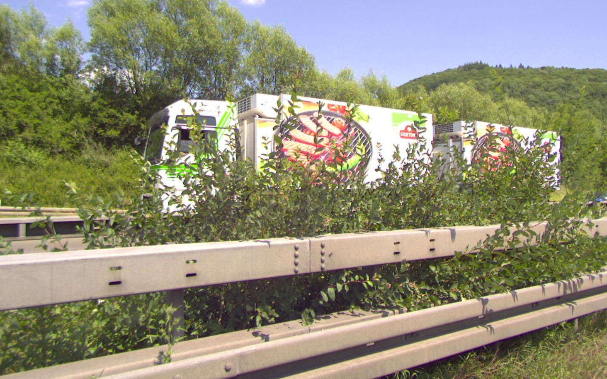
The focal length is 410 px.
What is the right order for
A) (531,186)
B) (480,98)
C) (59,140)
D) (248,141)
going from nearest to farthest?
1. (531,186)
2. (248,141)
3. (59,140)
4. (480,98)

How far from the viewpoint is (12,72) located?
74.1ft

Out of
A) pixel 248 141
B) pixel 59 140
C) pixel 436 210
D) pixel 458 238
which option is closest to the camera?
pixel 458 238

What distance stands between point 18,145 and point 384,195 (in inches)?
871

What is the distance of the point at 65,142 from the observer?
21.2 metres

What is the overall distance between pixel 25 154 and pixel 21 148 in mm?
382

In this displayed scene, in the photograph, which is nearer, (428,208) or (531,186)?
(428,208)

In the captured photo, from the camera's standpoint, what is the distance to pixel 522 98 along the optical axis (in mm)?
49539

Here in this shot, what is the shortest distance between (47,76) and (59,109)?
2.08 metres

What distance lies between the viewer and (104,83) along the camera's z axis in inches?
982

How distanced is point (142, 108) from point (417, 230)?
25.0 meters

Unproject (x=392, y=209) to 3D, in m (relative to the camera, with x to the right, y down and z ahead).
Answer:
(0.70, 0.15, 3.33)

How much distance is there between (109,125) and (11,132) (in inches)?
189

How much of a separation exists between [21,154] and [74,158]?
2.46 metres

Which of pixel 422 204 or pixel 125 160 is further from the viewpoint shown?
pixel 125 160

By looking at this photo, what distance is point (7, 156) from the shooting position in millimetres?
19167

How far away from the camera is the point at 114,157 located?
882 inches

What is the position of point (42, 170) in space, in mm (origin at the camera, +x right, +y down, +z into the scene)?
(-12895, -903, 19295)

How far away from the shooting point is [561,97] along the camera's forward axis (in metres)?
56.8

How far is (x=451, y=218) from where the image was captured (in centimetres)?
337

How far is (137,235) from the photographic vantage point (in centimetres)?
361

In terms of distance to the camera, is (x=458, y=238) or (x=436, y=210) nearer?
(x=458, y=238)

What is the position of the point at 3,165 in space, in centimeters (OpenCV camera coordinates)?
(-1461, -109, 1890)
